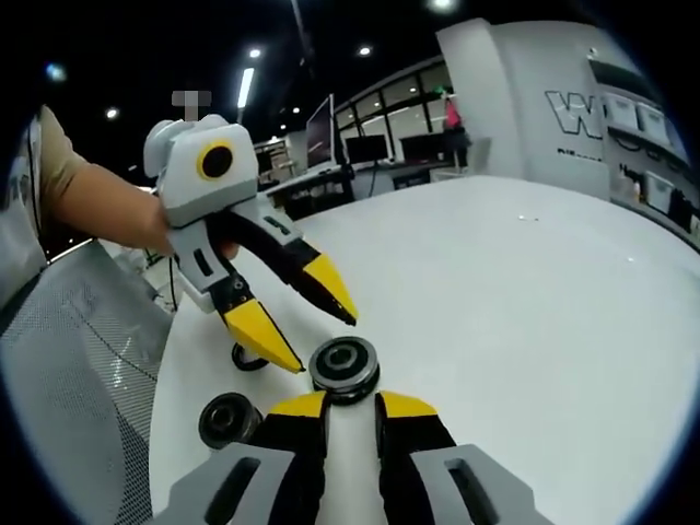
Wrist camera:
What's the depth to the spot at pixel (x=199, y=429) in mm? 94
What's the depth to the spot at pixel (x=271, y=333) in mm? 116
What's the depth to the spot at pixel (x=430, y=347) in mm? 150
What's the depth to the spot at pixel (x=407, y=153) in mm? 2724
What's the depth to the spot at pixel (x=293, y=109) in mm? 3486
What's the depth to the spot at pixel (x=549, y=261) in mm? 200
